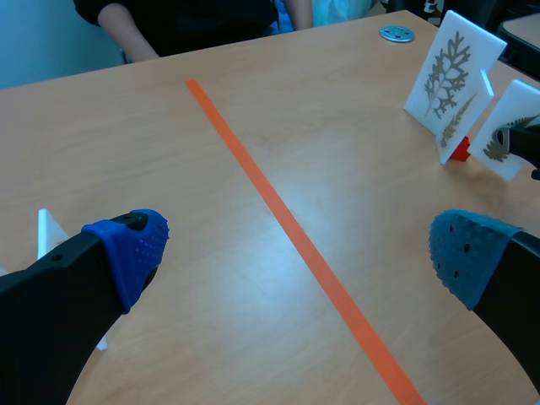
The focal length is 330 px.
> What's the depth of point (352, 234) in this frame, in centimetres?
around 37.5 centimetres
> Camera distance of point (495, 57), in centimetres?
around 38.5 centimetres
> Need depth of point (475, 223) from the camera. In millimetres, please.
around 88 millimetres
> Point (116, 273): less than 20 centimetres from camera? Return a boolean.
true
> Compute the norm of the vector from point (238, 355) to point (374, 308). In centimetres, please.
around 13.7 centimetres
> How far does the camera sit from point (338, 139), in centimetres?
around 47.5 centimetres
